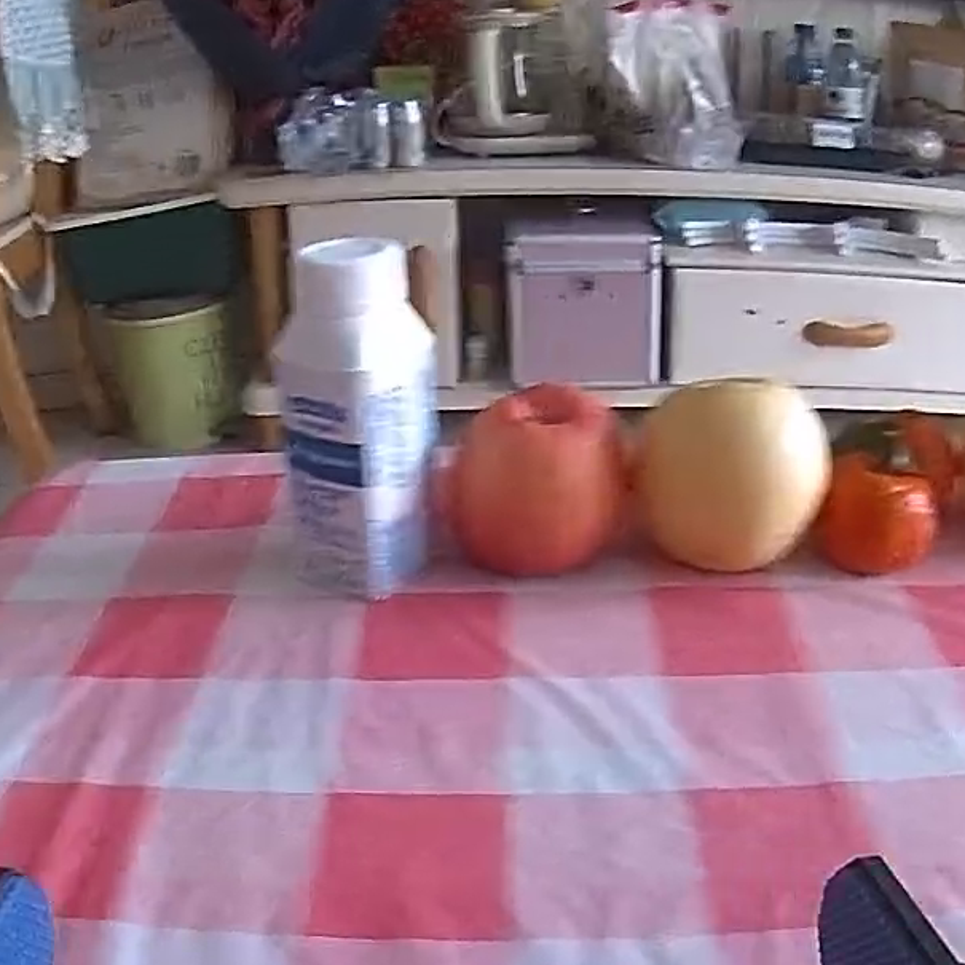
### Which one's nearer, the checked desk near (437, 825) or the white bottle?
the checked desk

### real length of the white bottle? (Unit: cm)
13.9 cm

### Compared to 5 cm, is the red apple wider?
yes

### narrower than 9.6 cm, the white bottle?
yes

